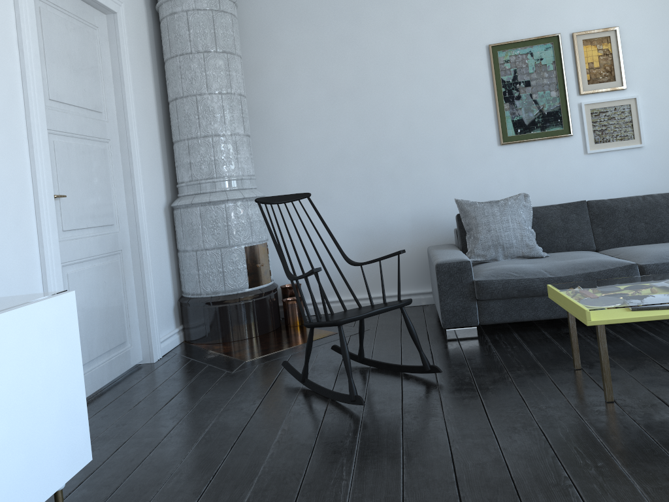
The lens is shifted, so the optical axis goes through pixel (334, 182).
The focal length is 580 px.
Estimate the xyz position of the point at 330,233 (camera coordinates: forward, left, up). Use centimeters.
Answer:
(334, 2, -29)

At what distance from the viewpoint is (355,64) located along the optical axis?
4761mm

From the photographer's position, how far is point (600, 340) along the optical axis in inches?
92.5

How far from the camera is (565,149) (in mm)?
4565

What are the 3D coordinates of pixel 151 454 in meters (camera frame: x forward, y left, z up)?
(2.35, 0.75, -1.11)

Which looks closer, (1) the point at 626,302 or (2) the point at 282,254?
(2) the point at 282,254

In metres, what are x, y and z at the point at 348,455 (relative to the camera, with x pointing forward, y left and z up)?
(2.14, -0.05, -1.01)

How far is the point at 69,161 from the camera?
324 cm

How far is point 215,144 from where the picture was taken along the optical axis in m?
4.26

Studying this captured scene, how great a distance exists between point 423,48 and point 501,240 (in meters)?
1.73

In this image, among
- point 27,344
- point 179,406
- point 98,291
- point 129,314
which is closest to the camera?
point 27,344

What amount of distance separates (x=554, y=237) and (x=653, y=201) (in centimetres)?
75

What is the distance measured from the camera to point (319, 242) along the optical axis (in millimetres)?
4782

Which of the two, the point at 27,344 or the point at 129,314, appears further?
the point at 129,314

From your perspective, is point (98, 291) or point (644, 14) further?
point (644, 14)

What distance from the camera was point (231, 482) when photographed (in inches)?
80.2

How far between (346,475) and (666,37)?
417 cm

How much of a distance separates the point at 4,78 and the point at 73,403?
61.9 inches

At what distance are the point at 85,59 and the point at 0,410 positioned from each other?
7.98 ft

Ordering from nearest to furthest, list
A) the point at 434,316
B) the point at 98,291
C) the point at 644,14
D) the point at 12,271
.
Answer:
the point at 12,271 → the point at 98,291 → the point at 434,316 → the point at 644,14

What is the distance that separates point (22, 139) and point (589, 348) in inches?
121

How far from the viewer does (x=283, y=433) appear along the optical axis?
95.2 inches

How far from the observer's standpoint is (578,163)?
455 cm
